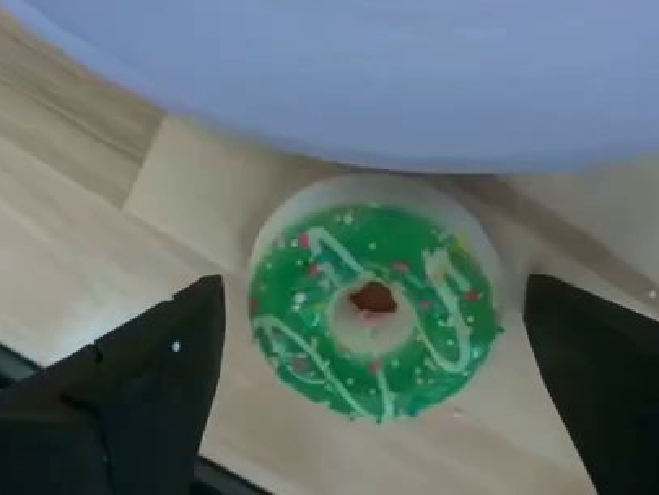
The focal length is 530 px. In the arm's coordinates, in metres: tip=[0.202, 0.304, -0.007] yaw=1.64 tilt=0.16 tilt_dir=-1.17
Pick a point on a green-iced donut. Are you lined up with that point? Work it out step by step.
Green-iced donut: pixel (379, 367)
Going straight down, the gripper lands at: (376, 295)
Error right in the image: about 0.002 m
Error up in the image: about -0.007 m
Image right, in the arm's axes = (cos(yaw), sin(yaw)) = (cos(1.64), sin(1.64)) = (-0.069, 0.998)
Image up, in the arm's axes = (-sin(yaw), cos(yaw)) = (-0.998, -0.069)
Move = error right * image right + error up * image up = 0.002 * (-0.069, 0.998) + (-0.007) * (-0.998, -0.069) = (0.007, 0.002) m
Goal = tip + move = (0.202, 0.304) + (0.007, 0.002) = (0.209, 0.306) m
Length of the move = sqrt(0.007^2 + 0.002^2) = 0.007 m
Lined up (within 0.02 m)? 0.007 < 0.02, so yes
